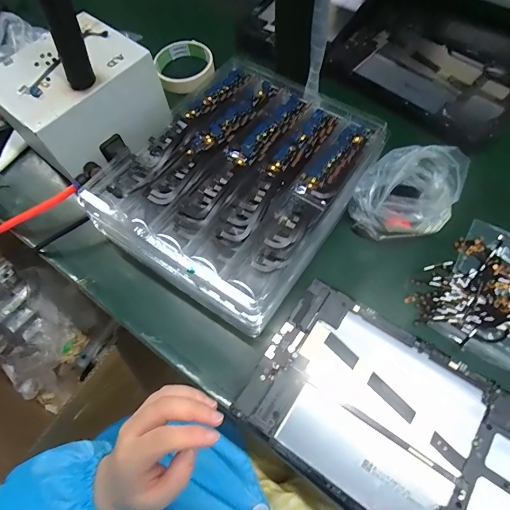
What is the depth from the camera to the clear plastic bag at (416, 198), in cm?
38.6
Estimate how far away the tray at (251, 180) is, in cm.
38.8
